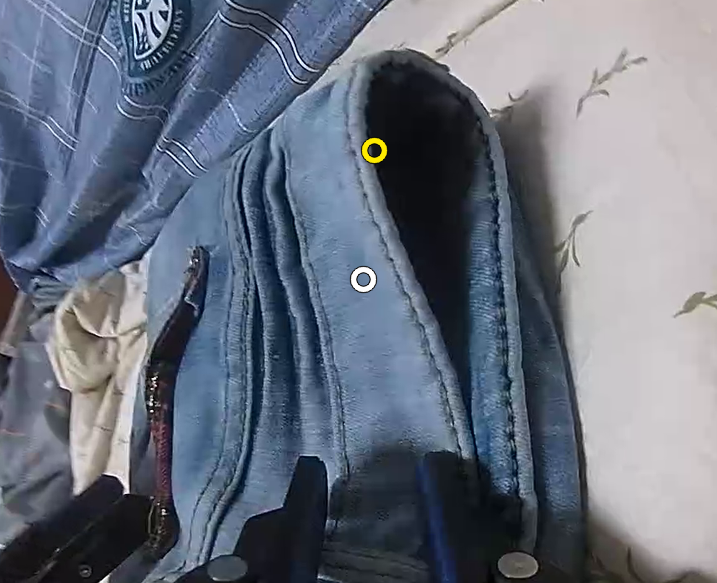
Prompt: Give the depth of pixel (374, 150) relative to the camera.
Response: 13.2 cm

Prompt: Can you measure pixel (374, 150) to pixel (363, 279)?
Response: 3.5 cm

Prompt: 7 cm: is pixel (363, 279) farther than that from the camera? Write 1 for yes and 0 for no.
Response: 1

